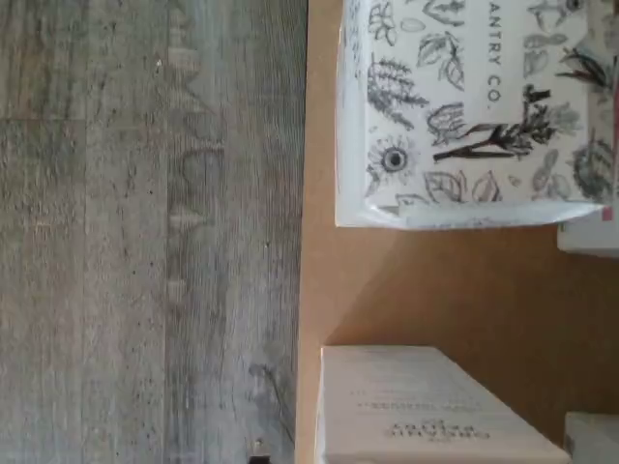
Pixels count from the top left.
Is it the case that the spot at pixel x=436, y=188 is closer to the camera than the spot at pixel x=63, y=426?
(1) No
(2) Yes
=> 2
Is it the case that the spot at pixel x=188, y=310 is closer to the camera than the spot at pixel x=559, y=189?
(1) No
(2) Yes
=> 1
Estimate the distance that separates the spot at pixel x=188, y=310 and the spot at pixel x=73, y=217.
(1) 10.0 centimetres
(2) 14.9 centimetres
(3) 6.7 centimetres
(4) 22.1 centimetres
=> 1
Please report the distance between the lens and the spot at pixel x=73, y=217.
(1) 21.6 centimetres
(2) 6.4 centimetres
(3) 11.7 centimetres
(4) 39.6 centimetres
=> 4
